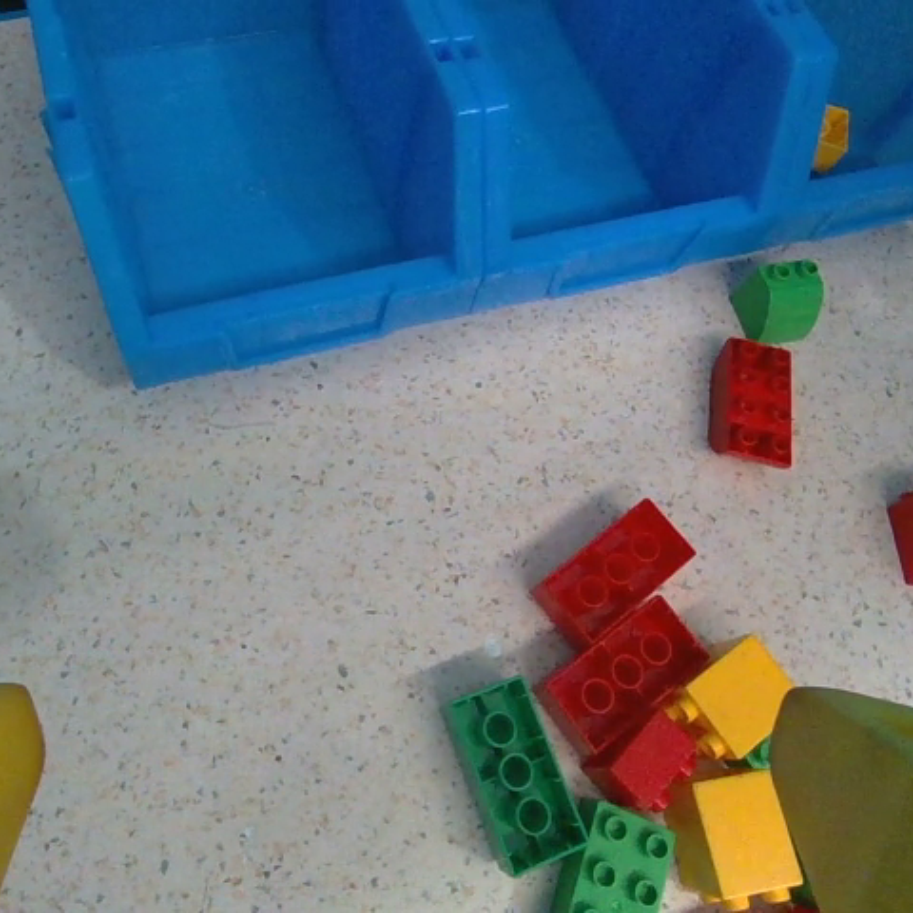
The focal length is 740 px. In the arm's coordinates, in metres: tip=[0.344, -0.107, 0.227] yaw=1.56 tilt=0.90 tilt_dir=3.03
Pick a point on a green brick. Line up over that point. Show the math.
Green brick: pixel (503, 750)
Going straight down, the gripper lands at: (333, 767)
Gap right in the image ~ 0.065 m
Gap up in the image ~ 0.007 m
Image right, in the arm's axes = (cos(yaw), sin(yaw)) = (cos(1.56), sin(1.56)) = (0.011, 1.000)
Image up, in the arm's axes = (-sin(yaw), cos(yaw)) = (-1.000, 0.011)
Move = gap right * image right + gap up * image up = 0.065 * (0.011, 1.000) + 0.007 * (-1.000, 0.011) = (-0.006, 0.065) m
Goal = tip + move = (0.344, -0.107) + (-0.006, 0.065) = (0.338, -0.042) m
Distance to move = sqrt((-0.006)**2 + 0.065**2) = 0.065 m
Lined up already (within 0.02 m)? 0.065 >= 0.02, so no
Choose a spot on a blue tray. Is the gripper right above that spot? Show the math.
Blue tray: pixel (301, 175)
Going straight down, the gripper lands at: (333, 767)
Gap right in the image ~ -0.029 m
Gap up in the image ~ 0.290 m
Image right, in the arm's axes = (cos(yaw), sin(yaw)) = (cos(1.56), sin(1.56)) = (0.011, 1.000)
Image up, in the arm's axes = (-sin(yaw), cos(yaw)) = (-1.000, 0.011)
Move = gap right * image right + gap up * image up = -0.029 * (0.011, 1.000) + 0.290 * (-1.000, 0.011) = (-0.290, -0.026) m
Goal = tip + move = (0.344, -0.107) + (-0.290, -0.026) = (0.054, -0.133) m
Distance to move = sqrt((-0.290)**2 + (-0.026)**2) = 0.291 m
Lined up (within 0.02 m)? 0.291 >= 0.02, so no
